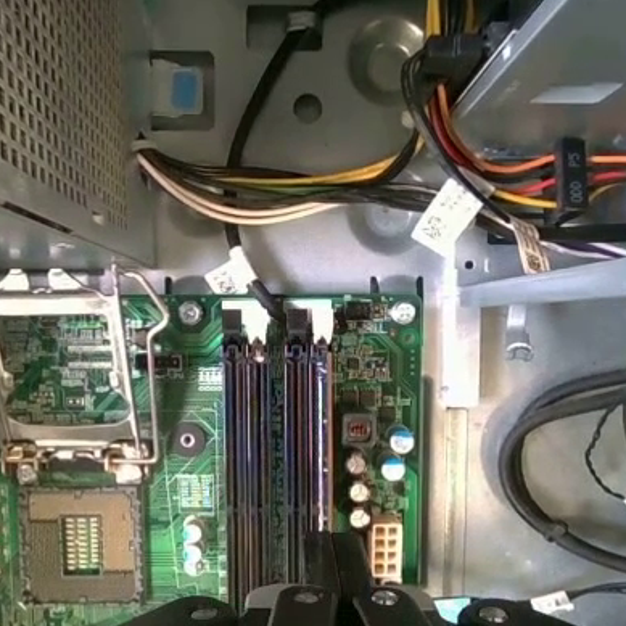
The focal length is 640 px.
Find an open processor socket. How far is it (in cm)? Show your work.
Position in the image: (70, 541)
Endpoints: (27, 548), (139, 544)
Apparent size = sqrt((139 - 27)^2 + (548 - 544)^2) = 112 px
True size ≈ 3.9 cm
Distance = focal length * true size / apparent size = 640 * 3.9 / 112 = 22.3 cm
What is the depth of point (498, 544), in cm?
23.9
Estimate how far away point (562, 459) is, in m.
0.24
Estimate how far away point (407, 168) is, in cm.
21.4
